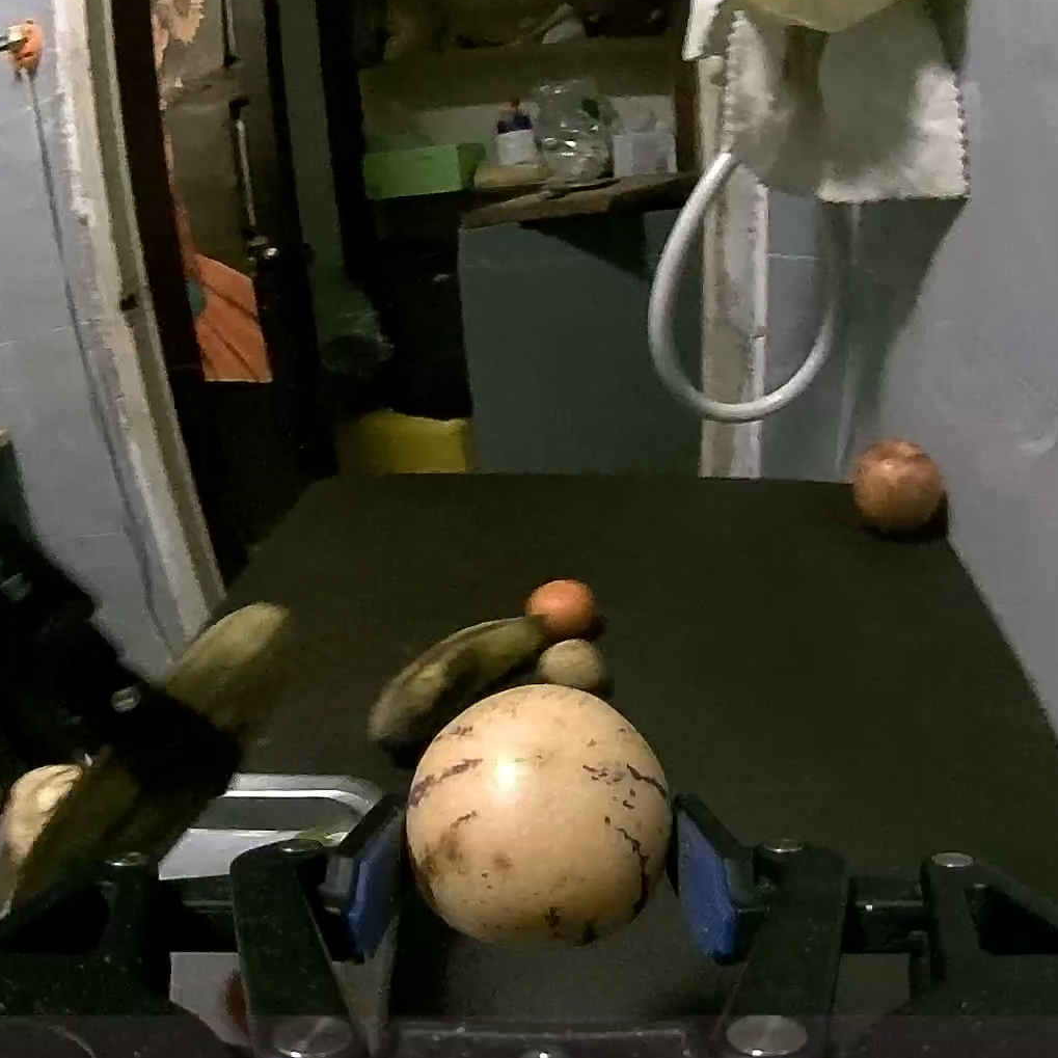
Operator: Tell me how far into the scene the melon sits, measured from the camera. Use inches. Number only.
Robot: 4.6
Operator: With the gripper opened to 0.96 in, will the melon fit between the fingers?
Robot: no
